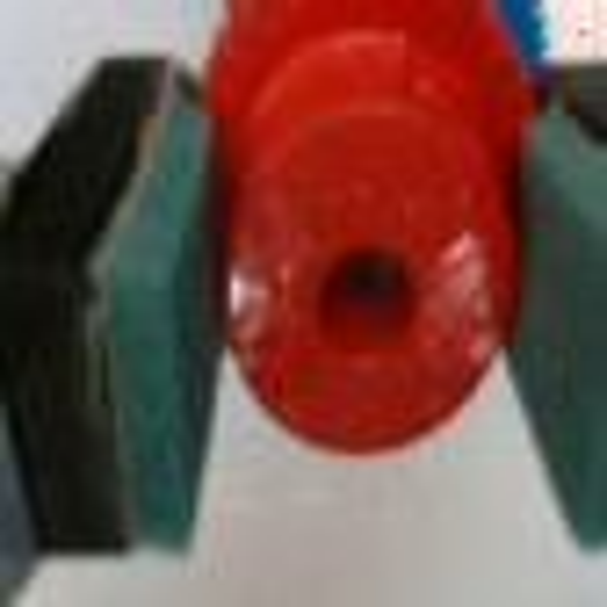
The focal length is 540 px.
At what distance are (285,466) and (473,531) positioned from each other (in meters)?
0.14

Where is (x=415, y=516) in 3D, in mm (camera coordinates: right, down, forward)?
(73, 140, 340)

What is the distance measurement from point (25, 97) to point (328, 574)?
376 mm

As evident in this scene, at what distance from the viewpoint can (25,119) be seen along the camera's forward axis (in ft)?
0.99

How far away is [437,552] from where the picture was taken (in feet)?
1.15

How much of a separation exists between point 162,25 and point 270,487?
0.946 ft

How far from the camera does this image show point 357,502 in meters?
0.34

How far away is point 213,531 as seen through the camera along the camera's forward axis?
0.35 metres

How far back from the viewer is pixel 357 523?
342mm

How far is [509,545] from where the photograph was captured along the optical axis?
348 millimetres

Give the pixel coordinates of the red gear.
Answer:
(350, 256)

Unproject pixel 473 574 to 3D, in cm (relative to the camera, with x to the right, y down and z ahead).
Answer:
(12.1, 19.5, 35.6)

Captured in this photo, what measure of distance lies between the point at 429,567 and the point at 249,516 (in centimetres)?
13.4

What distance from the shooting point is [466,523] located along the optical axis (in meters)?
0.34

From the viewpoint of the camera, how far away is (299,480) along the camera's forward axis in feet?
1.09
